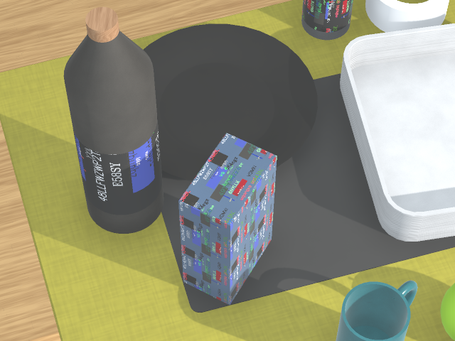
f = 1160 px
How far does the camera sit from the bottle at (115, 126)? 1.13m
How much deeper does the spot at (185, 105) sit in the image than the mug at (376, 312)? 0.19m
For this image, determine the depth of the box at (227, 217). 1.12m
Tell me the distance between the bottle at (115, 126) and the spot at (145, 41). 0.35m
Note to self: check how much farther the spot at (248, 5) is from the camera than the spot at (149, 124). 1.56m
farther from camera: the spot at (40, 285) than the plate at (228, 94)? Yes
